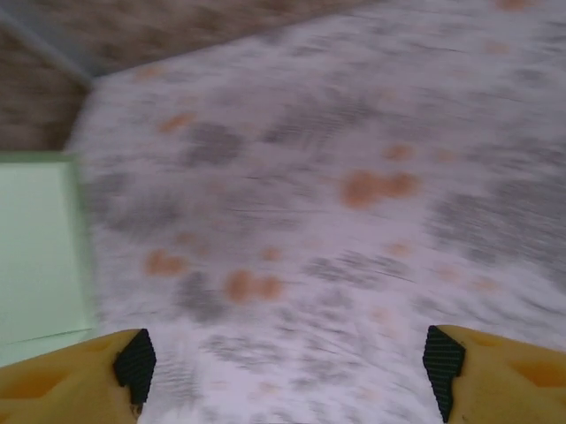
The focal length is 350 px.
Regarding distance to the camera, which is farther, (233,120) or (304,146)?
(233,120)

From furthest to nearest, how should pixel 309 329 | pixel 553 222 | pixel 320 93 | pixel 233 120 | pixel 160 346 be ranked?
pixel 233 120
pixel 320 93
pixel 160 346
pixel 309 329
pixel 553 222

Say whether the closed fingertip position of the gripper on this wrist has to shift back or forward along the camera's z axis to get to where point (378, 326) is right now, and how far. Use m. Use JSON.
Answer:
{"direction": "forward", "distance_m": 0.217}

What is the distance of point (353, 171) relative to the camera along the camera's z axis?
1.251ft

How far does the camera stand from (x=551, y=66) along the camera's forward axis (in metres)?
0.324

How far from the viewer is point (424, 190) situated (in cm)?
33.7

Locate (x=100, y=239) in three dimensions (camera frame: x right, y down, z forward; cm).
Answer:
(-29.5, 4.5, 54.7)

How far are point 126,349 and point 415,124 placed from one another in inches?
14.16

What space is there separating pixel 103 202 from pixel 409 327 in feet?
1.697

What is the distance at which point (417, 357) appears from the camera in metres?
0.287

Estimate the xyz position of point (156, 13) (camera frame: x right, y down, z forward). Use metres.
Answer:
(-0.230, -0.355, 0.611)

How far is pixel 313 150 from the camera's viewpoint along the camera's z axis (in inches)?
16.45

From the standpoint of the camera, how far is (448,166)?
1.097 feet

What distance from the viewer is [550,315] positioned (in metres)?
0.257

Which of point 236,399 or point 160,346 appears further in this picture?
point 160,346

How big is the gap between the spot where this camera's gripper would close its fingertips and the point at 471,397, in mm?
44

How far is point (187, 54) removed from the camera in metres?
0.634

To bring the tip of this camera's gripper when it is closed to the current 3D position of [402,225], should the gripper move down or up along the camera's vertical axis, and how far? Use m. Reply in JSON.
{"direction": "up", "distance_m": 0.022}

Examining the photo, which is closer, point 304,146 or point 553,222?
point 553,222

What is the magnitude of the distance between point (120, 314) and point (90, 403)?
0.454 m

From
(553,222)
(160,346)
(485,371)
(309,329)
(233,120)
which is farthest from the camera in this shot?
(233,120)

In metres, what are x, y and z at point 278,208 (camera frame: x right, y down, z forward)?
(-0.009, -0.004, 0.410)

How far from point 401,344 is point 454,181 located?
159mm

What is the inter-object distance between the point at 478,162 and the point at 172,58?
572mm

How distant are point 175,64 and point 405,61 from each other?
0.431 metres

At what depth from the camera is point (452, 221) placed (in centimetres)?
31.5

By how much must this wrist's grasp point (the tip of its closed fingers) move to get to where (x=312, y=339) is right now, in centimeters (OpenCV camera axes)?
(2.5, 8.8, 24.0)
